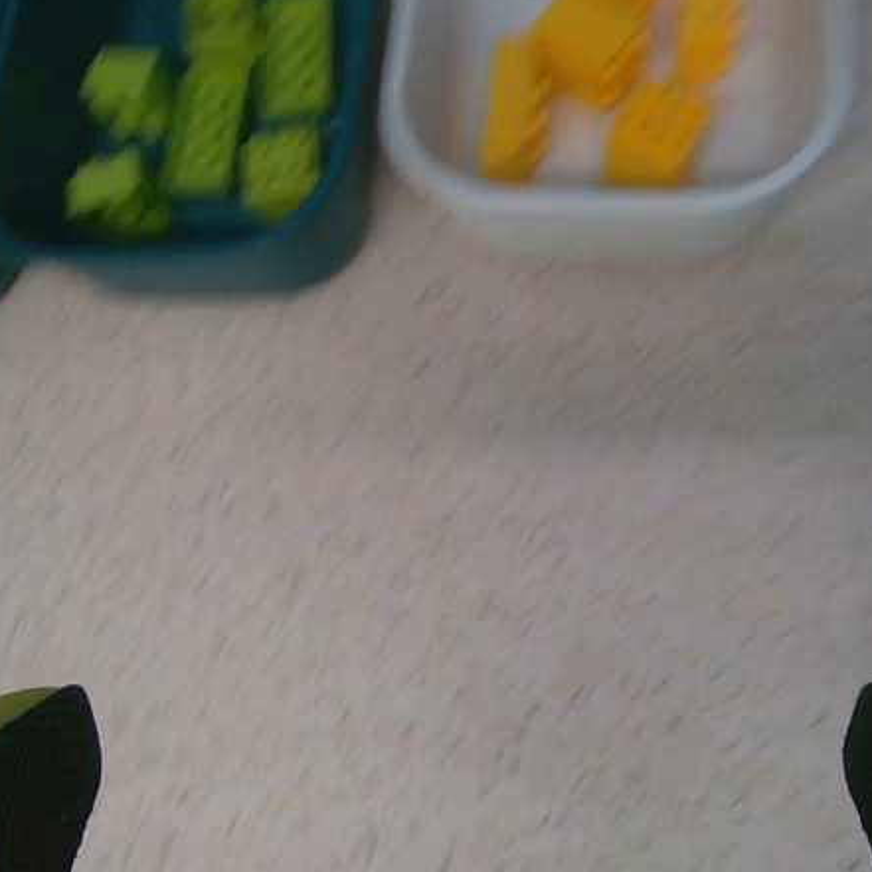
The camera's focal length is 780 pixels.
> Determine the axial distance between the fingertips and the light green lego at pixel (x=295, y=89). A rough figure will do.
Approx. 0.33m.
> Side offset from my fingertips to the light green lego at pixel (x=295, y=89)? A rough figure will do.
0.08m to the left.
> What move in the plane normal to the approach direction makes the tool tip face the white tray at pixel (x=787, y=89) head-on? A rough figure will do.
0.13m to the right; 0.06m up.
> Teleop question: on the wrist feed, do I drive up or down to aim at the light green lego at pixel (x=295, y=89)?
Up.
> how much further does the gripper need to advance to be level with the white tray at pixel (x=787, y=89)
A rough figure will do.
Approx. 0.28m.
